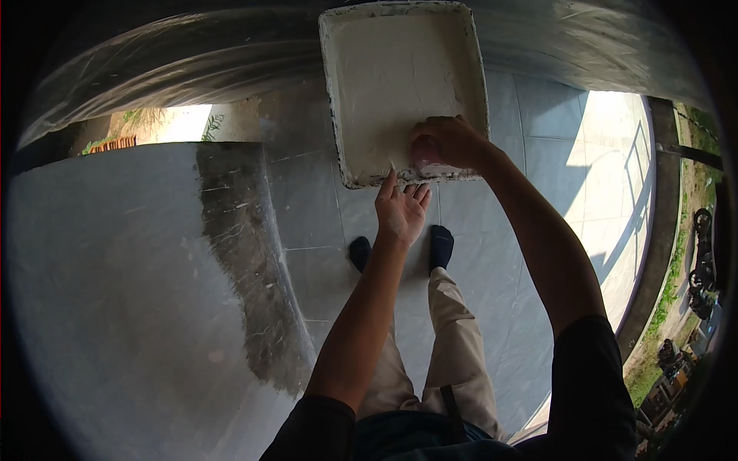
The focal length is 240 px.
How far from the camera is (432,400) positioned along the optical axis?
0.41m

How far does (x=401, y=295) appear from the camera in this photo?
104.3 centimetres

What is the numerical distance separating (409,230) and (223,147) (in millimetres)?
668

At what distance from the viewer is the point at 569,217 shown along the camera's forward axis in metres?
0.82

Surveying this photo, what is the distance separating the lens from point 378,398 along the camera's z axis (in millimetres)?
431

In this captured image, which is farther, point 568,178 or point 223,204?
point 568,178

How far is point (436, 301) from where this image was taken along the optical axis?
2.414ft

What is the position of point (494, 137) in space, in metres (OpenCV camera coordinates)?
(0.489, -0.384, 0.762)

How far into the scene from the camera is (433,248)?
3.035 ft

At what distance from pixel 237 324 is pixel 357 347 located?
1.928 feet

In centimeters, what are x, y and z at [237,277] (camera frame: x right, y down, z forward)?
(-43.9, 13.6, 69.3)

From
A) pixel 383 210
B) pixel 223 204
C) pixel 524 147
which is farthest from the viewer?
pixel 524 147

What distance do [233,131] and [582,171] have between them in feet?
5.44

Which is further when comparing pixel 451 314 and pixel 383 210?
pixel 451 314

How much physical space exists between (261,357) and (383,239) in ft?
2.38

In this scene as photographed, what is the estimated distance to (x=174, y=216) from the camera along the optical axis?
1.448 feet

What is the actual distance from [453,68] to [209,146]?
68.4cm

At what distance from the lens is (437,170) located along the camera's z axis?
398 mm

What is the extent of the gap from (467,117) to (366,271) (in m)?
0.32

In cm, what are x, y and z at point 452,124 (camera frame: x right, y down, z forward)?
(11.7, -15.6, 28.7)

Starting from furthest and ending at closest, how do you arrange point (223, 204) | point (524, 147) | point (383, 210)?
point (524, 147) → point (223, 204) → point (383, 210)

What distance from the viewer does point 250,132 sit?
0.90m
